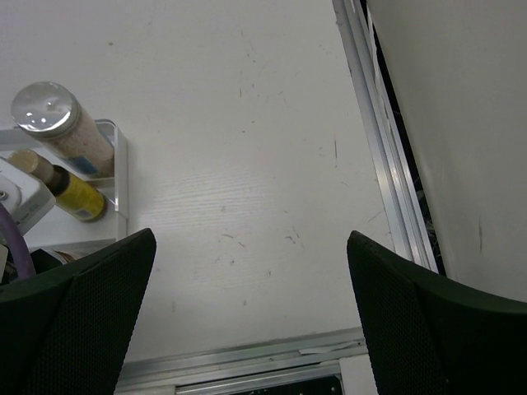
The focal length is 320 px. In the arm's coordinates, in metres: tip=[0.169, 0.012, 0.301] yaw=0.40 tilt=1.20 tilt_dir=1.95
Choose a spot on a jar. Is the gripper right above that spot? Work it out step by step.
Jar: at (46, 111)
Going straight down, the gripper lands at: (246, 281)
Gap right in the image: about -0.196 m
Gap up in the image: about 0.144 m
Image right, in the arm's axes = (cos(yaw), sin(yaw)) = (cos(0.40), sin(0.40)) = (0.921, 0.389)
Image up, in the arm's axes = (-sin(yaw), cos(yaw)) = (-0.389, 0.921)
Move = gap right * image right + gap up * image up = -0.196 * (0.921, 0.389) + 0.144 * (-0.389, 0.921) = (-0.237, 0.056) m
Goal = tip + move = (0.169, 0.012) + (-0.237, 0.056) = (-0.068, 0.068) m
Length of the move = sqrt((-0.237)^2 + 0.056^2) = 0.244 m
Lined up (within 0.02 m)? 0.244 >= 0.02, so no
